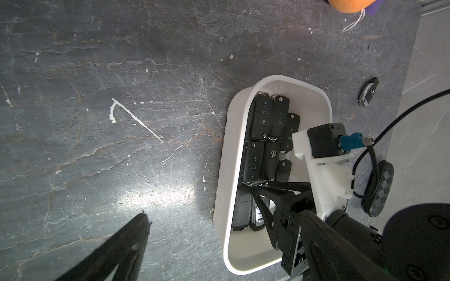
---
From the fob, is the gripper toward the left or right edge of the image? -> left
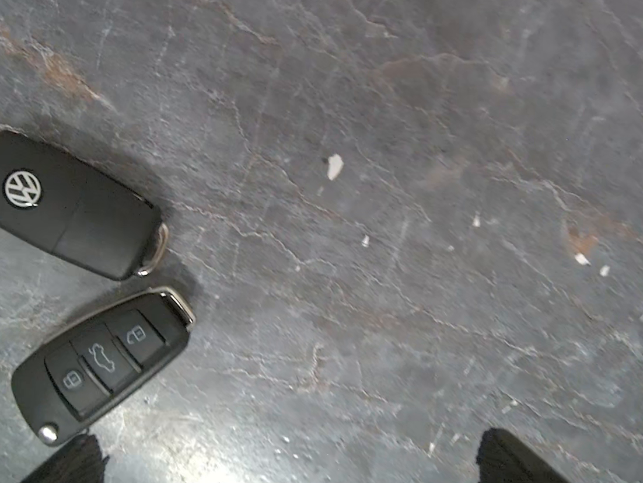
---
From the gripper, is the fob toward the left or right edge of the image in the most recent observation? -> left
